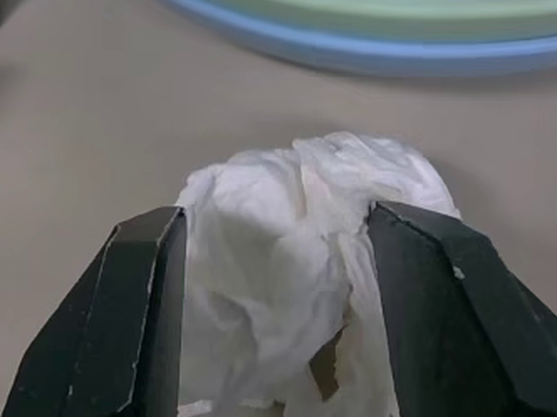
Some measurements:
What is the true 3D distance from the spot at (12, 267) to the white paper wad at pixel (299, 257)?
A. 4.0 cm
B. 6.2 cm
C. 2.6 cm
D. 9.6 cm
B. 6.2 cm
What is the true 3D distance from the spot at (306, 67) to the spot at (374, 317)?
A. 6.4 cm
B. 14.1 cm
A. 6.4 cm
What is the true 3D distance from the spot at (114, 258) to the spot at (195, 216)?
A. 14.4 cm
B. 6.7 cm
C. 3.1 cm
C. 3.1 cm
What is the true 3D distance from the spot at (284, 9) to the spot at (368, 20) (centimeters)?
1.5 cm
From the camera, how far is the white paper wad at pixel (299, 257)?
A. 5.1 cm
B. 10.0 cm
B. 10.0 cm
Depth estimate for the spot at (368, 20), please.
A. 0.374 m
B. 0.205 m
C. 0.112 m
C. 0.112 m
